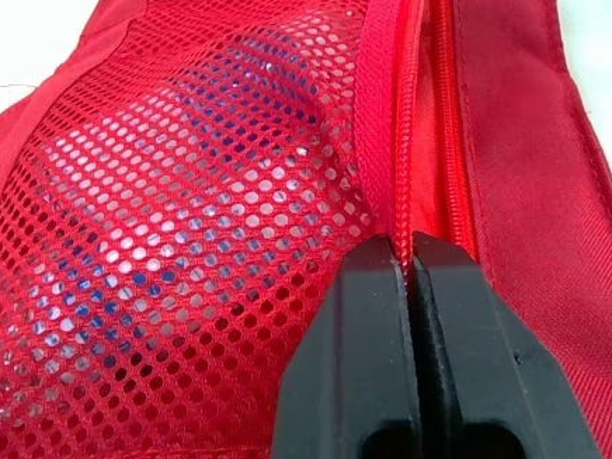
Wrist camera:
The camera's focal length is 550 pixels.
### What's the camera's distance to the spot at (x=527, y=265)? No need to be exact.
about 0.11 metres

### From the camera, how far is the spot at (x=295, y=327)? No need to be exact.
about 0.10 metres

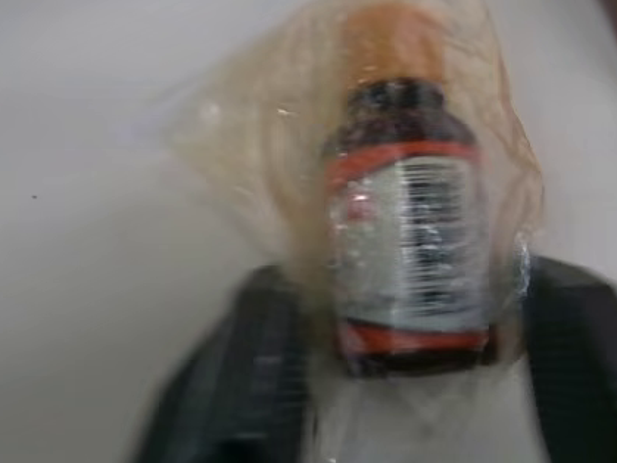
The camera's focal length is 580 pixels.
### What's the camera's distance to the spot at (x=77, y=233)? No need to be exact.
about 0.10 metres

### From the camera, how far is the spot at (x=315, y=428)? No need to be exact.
about 0.10 metres

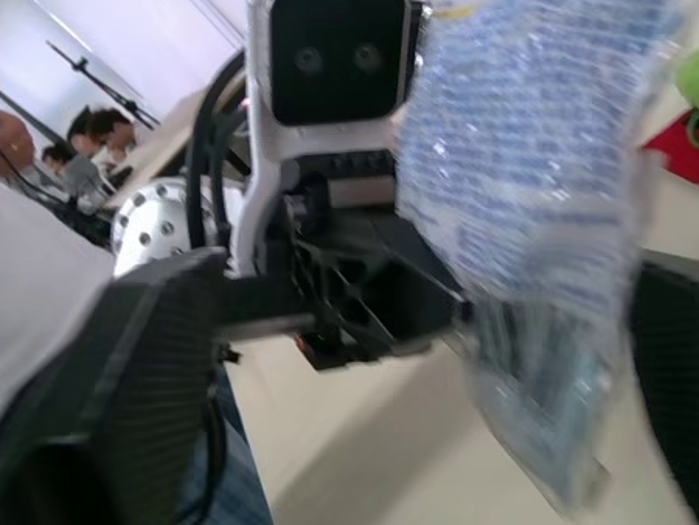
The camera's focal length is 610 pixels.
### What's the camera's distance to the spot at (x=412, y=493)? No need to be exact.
about 0.30 metres

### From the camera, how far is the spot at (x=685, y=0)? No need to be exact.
about 0.07 metres

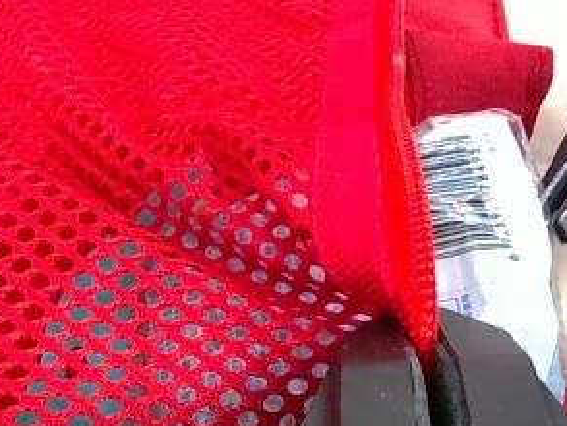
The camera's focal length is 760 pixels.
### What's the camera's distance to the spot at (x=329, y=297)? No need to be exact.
about 0.11 metres

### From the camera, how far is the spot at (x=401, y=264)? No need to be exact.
about 0.09 metres

